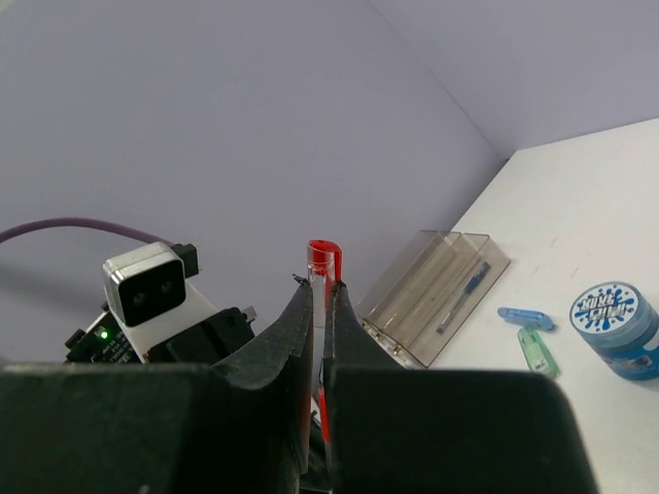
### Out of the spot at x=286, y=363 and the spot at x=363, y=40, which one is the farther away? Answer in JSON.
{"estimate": "spot at x=363, y=40"}

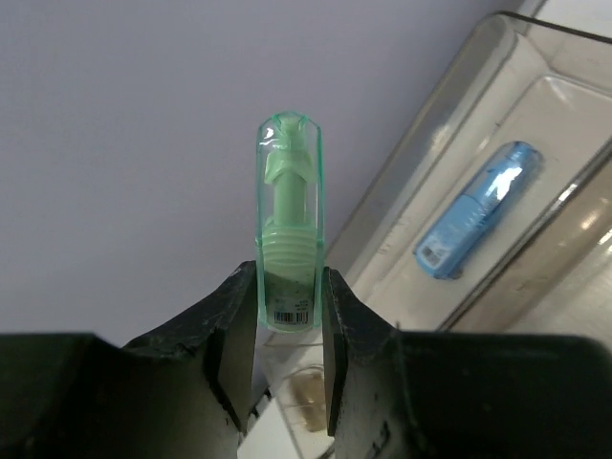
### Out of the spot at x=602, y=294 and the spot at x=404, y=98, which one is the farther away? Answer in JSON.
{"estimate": "spot at x=404, y=98"}

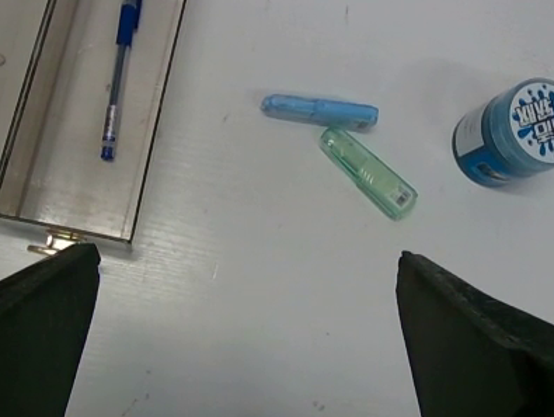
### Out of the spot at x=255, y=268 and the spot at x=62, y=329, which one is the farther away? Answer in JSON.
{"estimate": "spot at x=255, y=268"}

